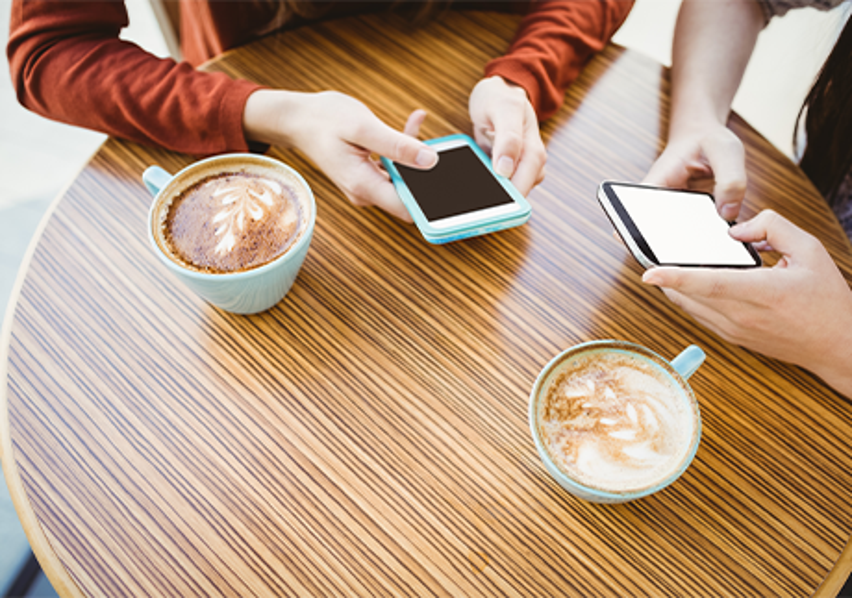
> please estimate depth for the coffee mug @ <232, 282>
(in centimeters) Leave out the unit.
34.0
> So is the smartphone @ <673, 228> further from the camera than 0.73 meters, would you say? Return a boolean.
False
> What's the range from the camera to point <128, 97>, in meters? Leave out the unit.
0.446
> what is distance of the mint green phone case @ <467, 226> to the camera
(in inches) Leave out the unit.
15.9
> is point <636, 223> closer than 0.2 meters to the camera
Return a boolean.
False
